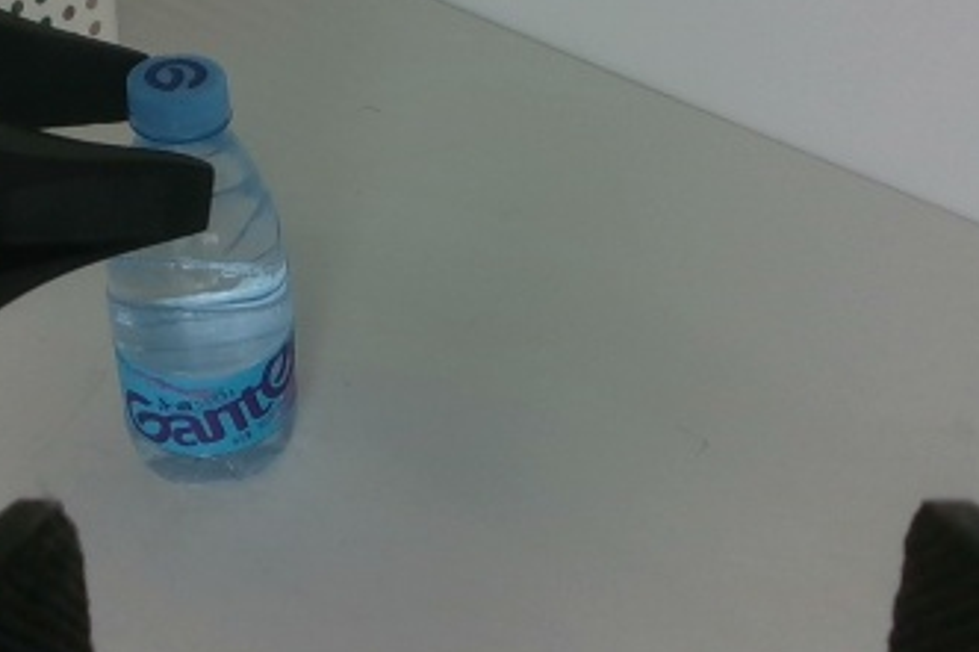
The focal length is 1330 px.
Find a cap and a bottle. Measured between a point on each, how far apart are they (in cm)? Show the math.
Cap: at (175, 87), depth ≈ 41.3 cm
Bottle: at (201, 308), depth ≈ 44.1 cm
Gap in the image plane ≈ 7.0 cm
Depth gap = 44.1 − 41.3 = 2.8 cm
Straight-line distance = √(gap in the image plane² + depth gap²) = √(7.0² + 2.8²) = 7.5 cm
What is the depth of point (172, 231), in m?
0.369
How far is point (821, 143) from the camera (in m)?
0.687
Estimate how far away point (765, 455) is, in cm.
52.9
